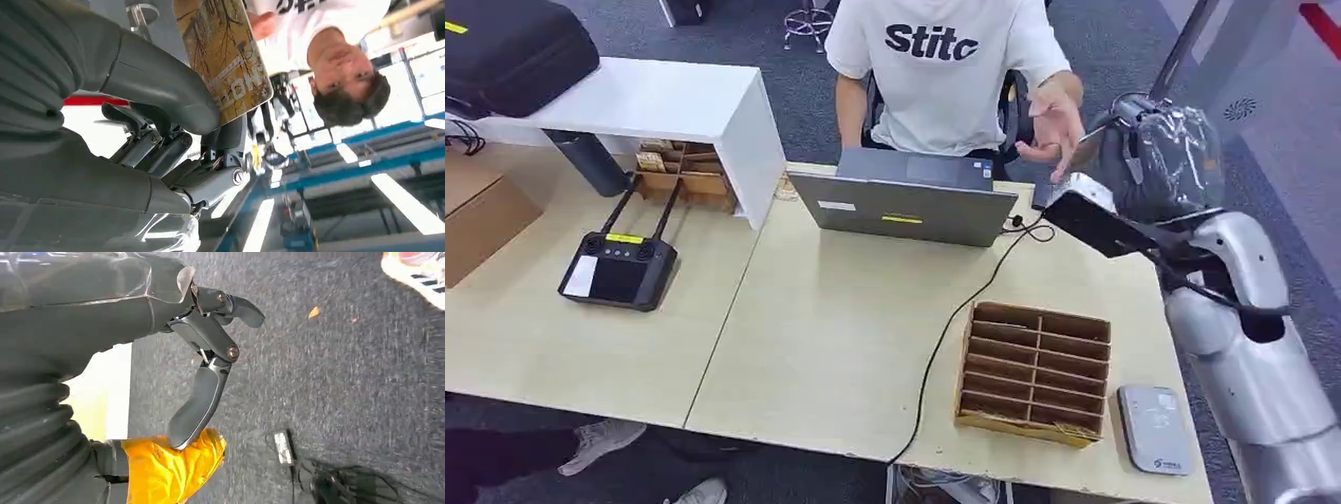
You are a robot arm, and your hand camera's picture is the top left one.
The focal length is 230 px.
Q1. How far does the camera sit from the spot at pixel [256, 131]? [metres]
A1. That's 1.9 m.

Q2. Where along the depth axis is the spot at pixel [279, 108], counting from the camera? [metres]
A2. I'd estimate 4.6 m.

